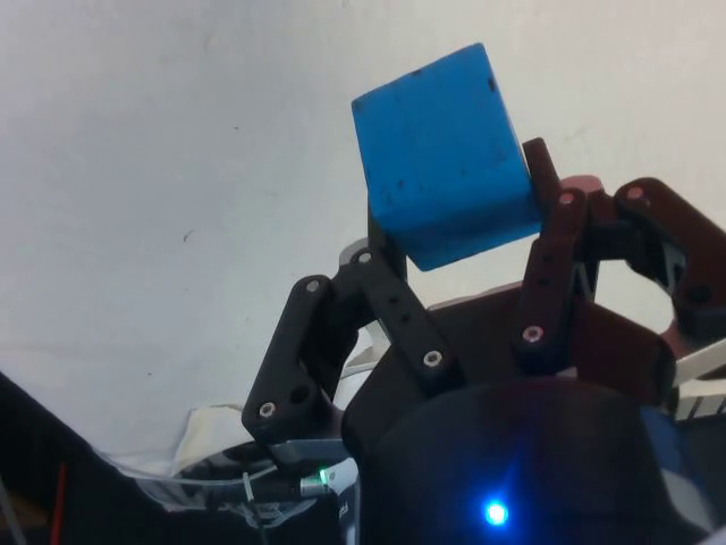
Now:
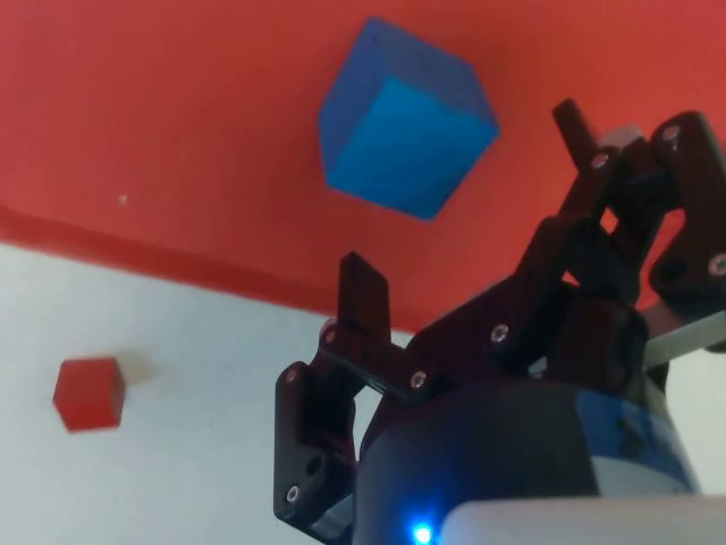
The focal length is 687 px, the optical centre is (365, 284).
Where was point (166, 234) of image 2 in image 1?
out of view
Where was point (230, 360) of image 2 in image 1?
out of view
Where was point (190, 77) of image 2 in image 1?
out of view
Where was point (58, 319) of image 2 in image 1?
out of view
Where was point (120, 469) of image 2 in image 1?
out of view
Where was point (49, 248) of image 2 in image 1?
out of view
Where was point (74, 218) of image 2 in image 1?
out of view
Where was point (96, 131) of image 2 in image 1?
out of view
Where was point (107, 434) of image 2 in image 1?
out of view
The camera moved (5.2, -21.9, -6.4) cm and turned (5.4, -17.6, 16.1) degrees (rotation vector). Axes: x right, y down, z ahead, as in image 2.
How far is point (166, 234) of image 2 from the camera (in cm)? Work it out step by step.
Same point in image 1: out of view, so can't triangulate
Estimated depth ≈ 32.7 cm
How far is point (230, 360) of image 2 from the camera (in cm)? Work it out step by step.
Same point in image 1: out of view, so can't triangulate
Estimated depth ≈ 40.4 cm
